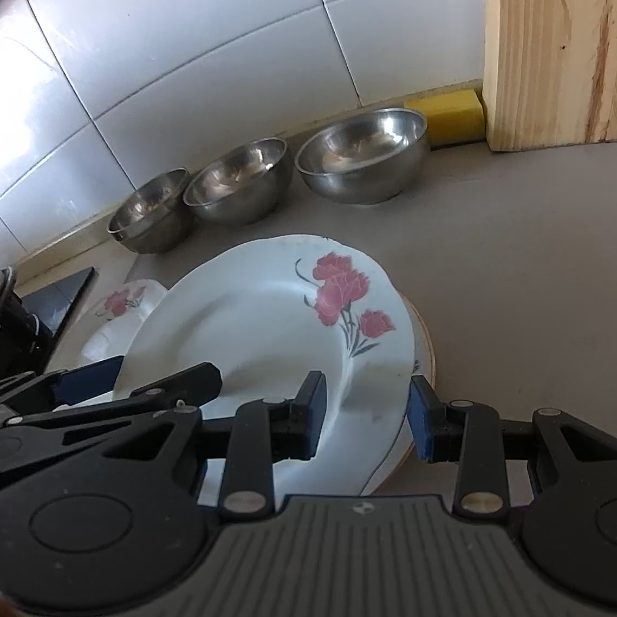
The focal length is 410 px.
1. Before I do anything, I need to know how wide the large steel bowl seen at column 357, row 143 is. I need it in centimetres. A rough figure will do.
10 cm, roughly.
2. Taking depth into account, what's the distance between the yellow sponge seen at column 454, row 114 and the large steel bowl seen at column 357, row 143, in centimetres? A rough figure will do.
About 9 cm, straight-line.
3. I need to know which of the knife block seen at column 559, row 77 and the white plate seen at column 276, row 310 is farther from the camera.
The knife block lies farther out.
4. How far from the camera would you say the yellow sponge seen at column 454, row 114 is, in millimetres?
It's 341 mm away.
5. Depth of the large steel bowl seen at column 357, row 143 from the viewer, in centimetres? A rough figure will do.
Somewhere near 35 cm.
